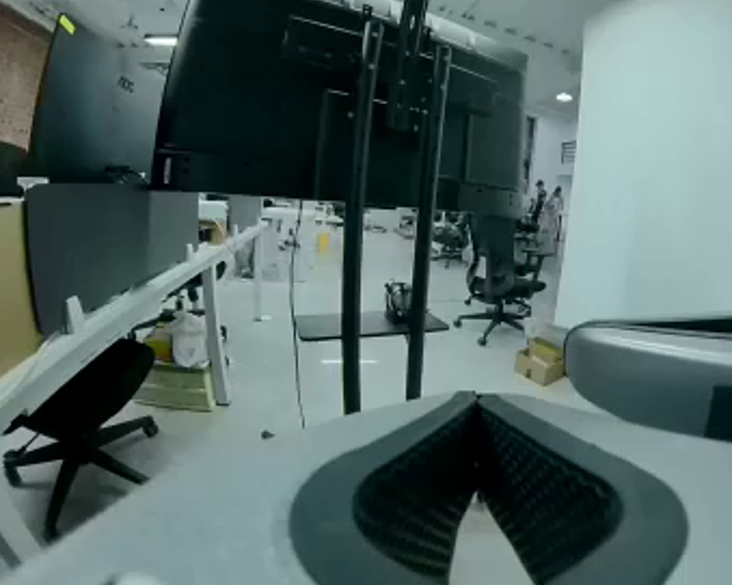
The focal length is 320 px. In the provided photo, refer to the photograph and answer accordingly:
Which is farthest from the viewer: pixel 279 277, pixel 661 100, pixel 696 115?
pixel 279 277

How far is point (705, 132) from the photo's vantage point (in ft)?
2.49

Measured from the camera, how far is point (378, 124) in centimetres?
85.5

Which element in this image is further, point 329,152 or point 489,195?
point 489,195

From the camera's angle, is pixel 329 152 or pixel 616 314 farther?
pixel 616 314

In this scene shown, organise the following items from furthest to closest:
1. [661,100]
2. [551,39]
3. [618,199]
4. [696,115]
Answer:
[551,39], [618,199], [661,100], [696,115]

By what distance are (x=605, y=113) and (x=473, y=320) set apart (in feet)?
6.39

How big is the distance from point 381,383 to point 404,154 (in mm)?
1345

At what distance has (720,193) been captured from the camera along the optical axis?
748 millimetres

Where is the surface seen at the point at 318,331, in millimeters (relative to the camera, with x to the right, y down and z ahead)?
(-135, 110, 967)

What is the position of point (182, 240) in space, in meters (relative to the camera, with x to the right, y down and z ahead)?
(-0.598, -0.148, 1.051)

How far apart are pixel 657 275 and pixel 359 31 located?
5.227 ft

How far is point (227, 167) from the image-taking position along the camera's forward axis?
805 mm

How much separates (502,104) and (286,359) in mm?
1810

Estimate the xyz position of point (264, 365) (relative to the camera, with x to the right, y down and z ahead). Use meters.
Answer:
(-0.594, 0.427, 1.977)

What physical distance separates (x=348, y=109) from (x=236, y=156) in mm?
321

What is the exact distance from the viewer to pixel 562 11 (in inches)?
68.35

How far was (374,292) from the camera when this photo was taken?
11.670ft

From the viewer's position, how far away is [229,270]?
3664mm

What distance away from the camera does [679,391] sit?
61 millimetres

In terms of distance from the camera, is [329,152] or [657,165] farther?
[657,165]

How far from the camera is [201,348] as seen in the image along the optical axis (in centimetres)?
146.8

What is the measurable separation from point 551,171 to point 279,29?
3817mm
